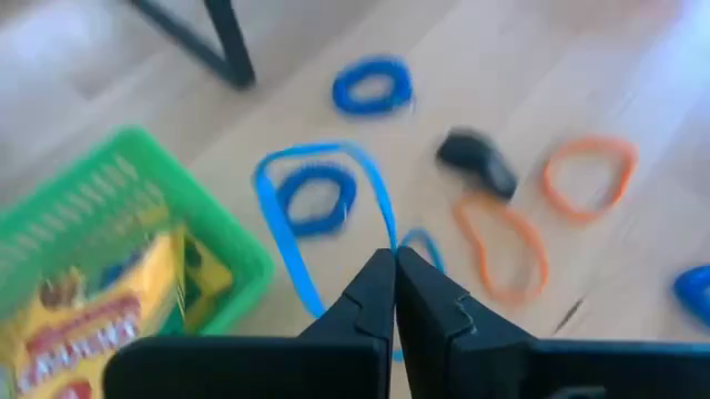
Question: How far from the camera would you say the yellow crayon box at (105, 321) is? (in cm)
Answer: 14.3 cm

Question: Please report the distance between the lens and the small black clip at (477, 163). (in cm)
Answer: 22.2 cm

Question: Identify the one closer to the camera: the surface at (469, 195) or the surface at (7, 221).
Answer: the surface at (7, 221)

